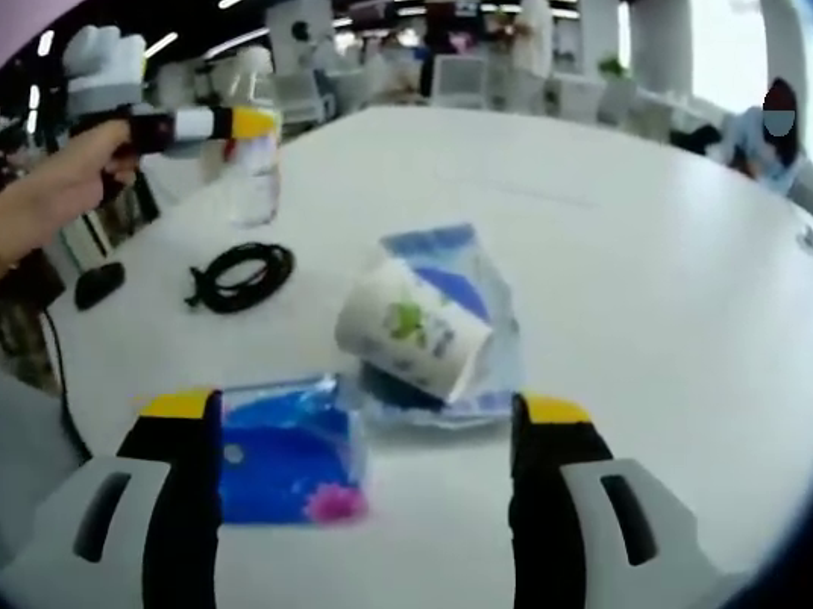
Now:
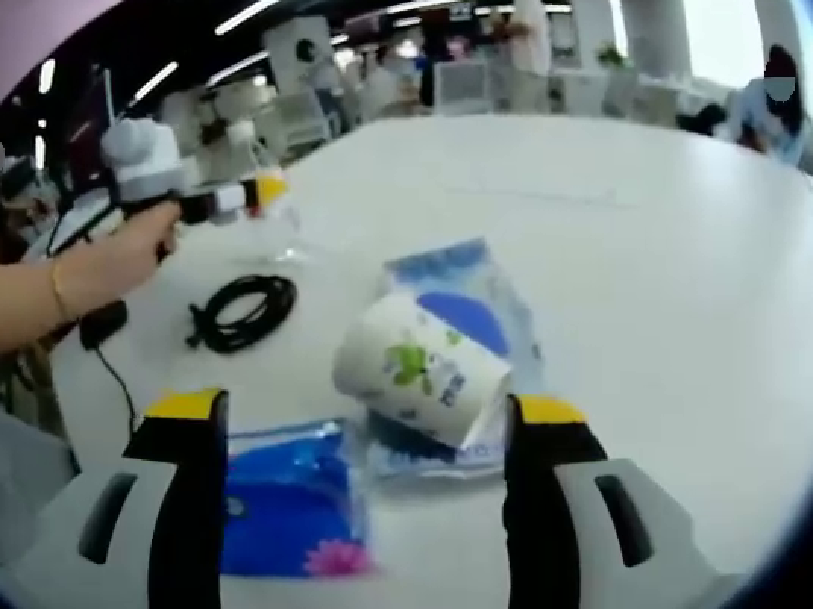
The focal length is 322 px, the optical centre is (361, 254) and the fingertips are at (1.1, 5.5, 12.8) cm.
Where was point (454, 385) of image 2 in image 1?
[444, 339]
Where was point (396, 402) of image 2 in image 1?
[392, 354]
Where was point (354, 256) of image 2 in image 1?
[349, 231]
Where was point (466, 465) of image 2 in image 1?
[454, 417]
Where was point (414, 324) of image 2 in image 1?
[411, 286]
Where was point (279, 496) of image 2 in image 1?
[279, 441]
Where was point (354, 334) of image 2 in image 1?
[355, 292]
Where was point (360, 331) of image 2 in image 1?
[361, 289]
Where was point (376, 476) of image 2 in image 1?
[372, 422]
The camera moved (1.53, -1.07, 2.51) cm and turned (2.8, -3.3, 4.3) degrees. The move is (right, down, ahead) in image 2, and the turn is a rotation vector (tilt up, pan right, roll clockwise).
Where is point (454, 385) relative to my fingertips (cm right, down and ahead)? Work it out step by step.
Same point in image 1: (444, 339)
Lens distortion: too large to triangulate
Depth by eye ≈ 13.5 cm
Right of the camera ≈ 4.3 cm
Down from the camera ≈ 6.0 cm
From the fingertips = (right, down, depth) − fingertips = (4.3, 6.0, 13.5) − (1.1, 5.5, 12.8) = (3.2, 0.5, 0.7) cm
Is that point where the fingertips would close? maybe
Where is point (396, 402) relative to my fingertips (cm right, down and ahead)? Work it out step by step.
Same point in image 1: (392, 354)
Lens distortion: too large to triangulate
Depth by eye ≈ 14.9 cm
Right of the camera ≈ 1.8 cm
Down from the camera ≈ 7.4 cm
From the fingertips = (right, down, depth) − fingertips = (1.8, 7.4, 14.9) − (1.1, 5.5, 12.8) = (0.7, 1.9, 2.1) cm
Is that point where the fingertips would close? no
